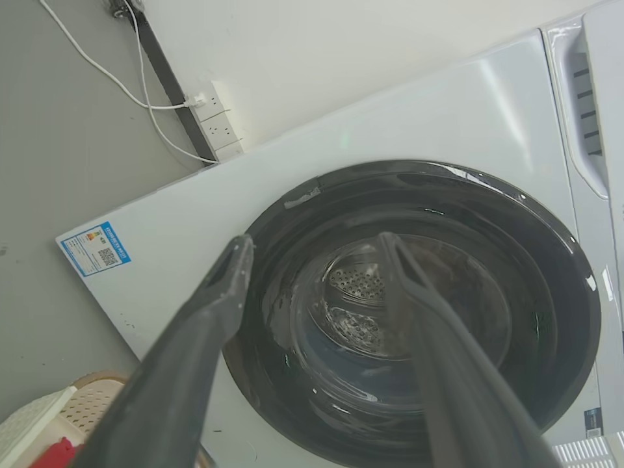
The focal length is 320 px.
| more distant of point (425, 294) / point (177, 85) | Point (177, 85). |
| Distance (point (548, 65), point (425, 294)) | 0.37 m. |
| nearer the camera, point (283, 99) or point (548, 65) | Point (548, 65). |
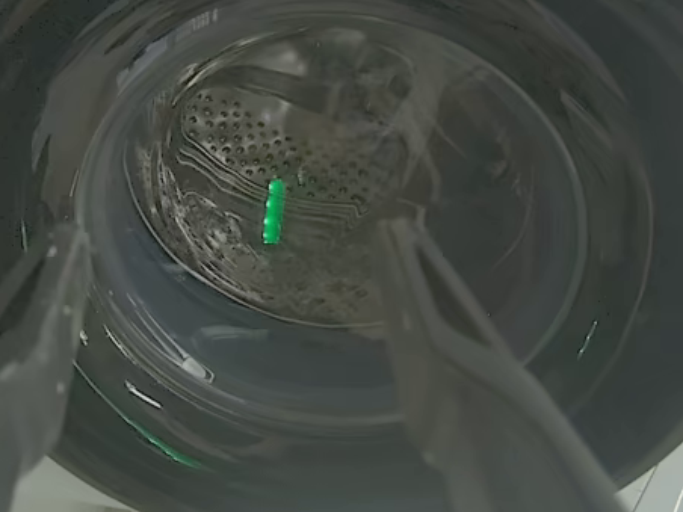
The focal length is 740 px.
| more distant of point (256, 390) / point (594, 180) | Point (256, 390). |
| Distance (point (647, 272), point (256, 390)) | 0.27 m. |
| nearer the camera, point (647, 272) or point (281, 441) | Point (647, 272). |
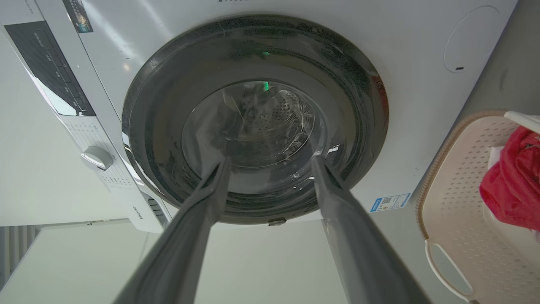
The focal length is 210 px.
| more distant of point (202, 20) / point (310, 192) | Point (310, 192). |
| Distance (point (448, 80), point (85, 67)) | 0.66 m. |
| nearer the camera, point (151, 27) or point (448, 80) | Point (151, 27). |
